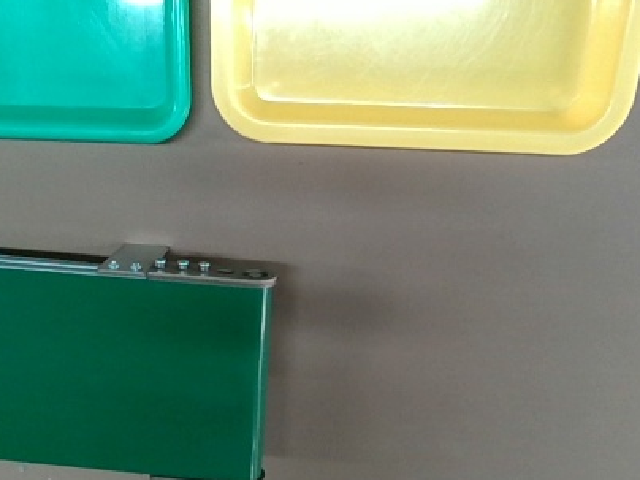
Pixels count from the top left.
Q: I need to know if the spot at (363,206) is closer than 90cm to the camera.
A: yes
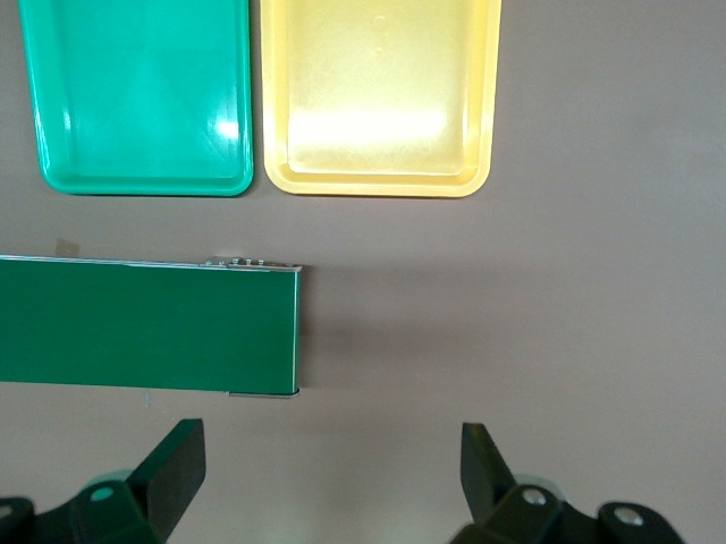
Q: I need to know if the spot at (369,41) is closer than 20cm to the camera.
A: no
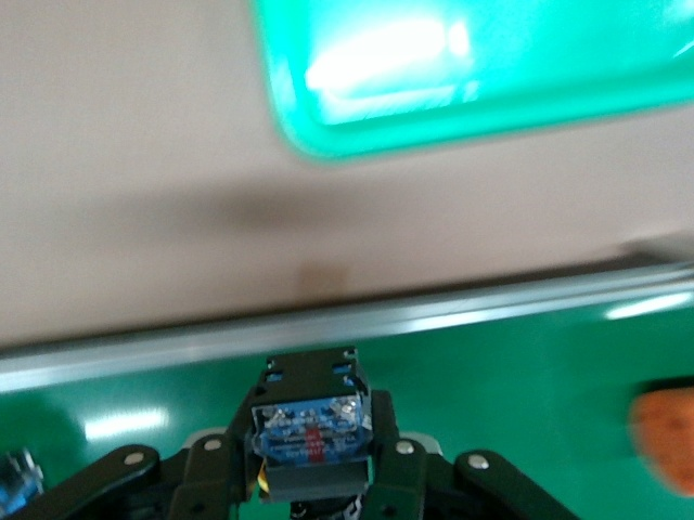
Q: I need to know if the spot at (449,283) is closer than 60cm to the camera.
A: yes
